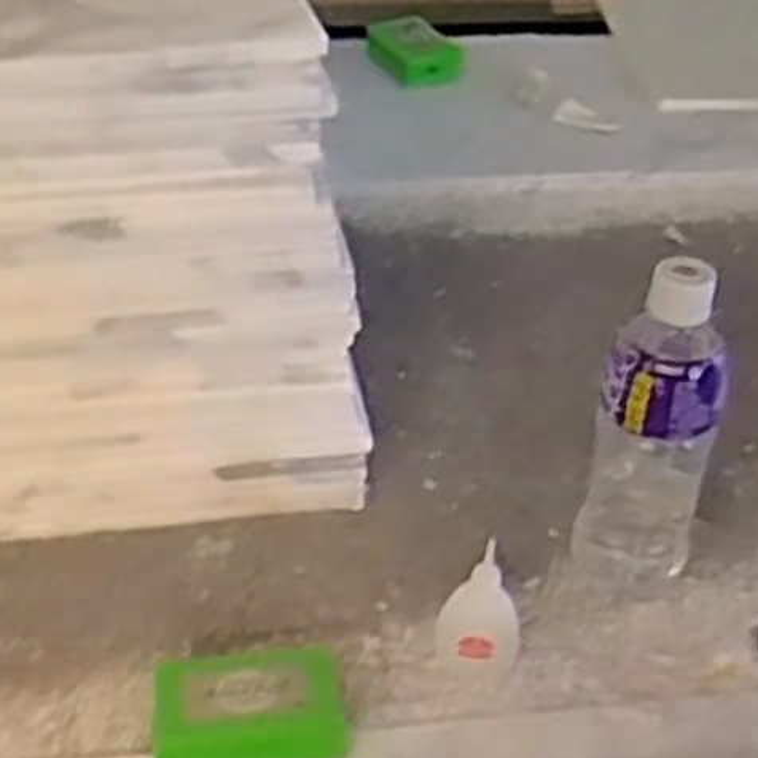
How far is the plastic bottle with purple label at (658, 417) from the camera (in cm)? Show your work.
Endpoints: (690, 257), (627, 579)
True size ≈ 17.9 cm
Size in the image = √((690 − 627)² + (579 − 257)²) = 328 px
Focal length ≈ 1250 px
Distance = focal length × true size / size in the image = 1250 × 17.9 / 328 = 68.2 cm
